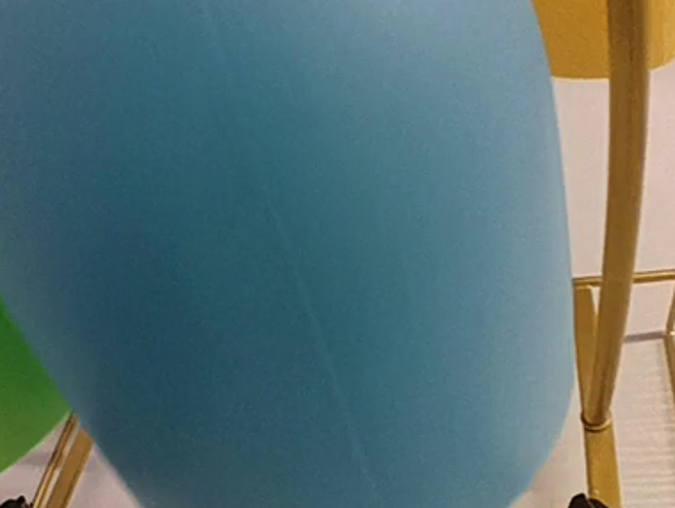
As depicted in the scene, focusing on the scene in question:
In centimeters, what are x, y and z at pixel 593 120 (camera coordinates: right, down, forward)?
(19.5, -9.9, 42.5)

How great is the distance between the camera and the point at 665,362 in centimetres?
27.4

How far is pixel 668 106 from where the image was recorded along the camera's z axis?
1.367 feet

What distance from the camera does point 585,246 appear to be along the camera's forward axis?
341 mm

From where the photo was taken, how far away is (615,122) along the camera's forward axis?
13.3 centimetres

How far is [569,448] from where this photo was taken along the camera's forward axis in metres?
0.258

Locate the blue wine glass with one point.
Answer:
(250, 172)

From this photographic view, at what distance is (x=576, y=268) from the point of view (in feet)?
1.089

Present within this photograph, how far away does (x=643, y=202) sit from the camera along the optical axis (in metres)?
0.354

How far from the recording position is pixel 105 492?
29.7cm

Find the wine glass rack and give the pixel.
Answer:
[620,82]

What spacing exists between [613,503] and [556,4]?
0.167 m

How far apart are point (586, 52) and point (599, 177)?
244 millimetres

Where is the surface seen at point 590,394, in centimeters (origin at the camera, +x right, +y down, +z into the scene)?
(9.2, 5.1, 20.5)
